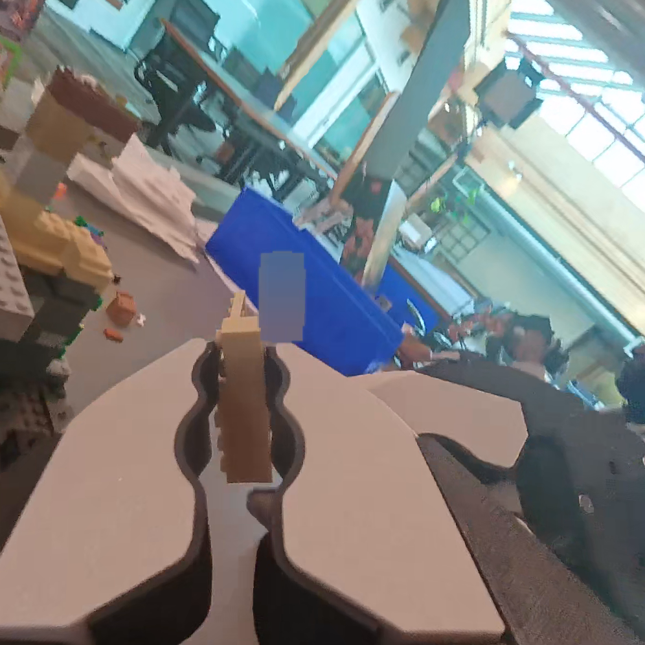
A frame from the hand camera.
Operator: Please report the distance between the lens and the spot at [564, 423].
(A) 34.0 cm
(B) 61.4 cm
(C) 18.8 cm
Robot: (C) 18.8 cm
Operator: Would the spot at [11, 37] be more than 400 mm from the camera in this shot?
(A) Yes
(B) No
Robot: (A) Yes
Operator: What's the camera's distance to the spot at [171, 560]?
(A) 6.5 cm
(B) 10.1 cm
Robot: (A) 6.5 cm
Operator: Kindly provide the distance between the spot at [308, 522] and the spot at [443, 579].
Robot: 1.9 cm
